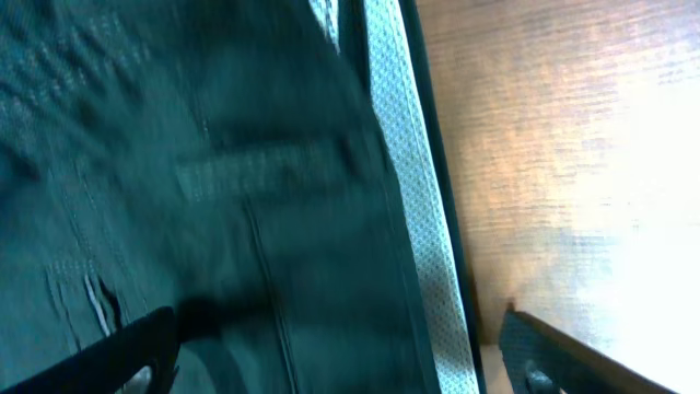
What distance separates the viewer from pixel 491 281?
96 mm

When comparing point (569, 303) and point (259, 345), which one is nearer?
point (569, 303)

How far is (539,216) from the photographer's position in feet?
0.291

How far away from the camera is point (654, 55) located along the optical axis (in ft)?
0.246

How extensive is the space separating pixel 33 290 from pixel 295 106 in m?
0.125

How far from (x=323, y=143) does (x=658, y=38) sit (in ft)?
0.254

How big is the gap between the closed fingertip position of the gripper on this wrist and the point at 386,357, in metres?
0.021

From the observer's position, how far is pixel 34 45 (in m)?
0.106

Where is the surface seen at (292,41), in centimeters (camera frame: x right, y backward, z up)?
(-1.4, -9.0, 3.9)

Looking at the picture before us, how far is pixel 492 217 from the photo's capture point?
3.60 inches

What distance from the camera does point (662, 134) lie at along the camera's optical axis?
3.07 inches

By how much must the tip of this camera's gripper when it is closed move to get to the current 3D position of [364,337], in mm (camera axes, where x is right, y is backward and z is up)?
(6, -11, -7)

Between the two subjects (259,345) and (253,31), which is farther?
(259,345)

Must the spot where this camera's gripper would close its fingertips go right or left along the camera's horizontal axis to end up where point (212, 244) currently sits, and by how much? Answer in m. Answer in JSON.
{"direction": "left", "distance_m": 0.041}

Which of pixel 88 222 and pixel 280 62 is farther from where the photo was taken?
pixel 88 222

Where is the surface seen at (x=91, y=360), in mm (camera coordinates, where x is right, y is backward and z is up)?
(-46, -63, -30)

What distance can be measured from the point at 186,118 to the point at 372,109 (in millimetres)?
54

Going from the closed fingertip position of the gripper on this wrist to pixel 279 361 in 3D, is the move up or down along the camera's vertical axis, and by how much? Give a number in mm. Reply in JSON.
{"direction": "down", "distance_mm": 19}

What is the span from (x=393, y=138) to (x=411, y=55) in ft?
0.066

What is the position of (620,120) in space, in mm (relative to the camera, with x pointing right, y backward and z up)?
(62, -79, 17)

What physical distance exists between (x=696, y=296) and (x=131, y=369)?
13.0cm

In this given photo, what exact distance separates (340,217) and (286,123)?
0.029 m

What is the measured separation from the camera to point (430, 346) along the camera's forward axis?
3.99 inches

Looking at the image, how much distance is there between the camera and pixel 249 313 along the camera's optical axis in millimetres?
112

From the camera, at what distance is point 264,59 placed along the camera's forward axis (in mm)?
93
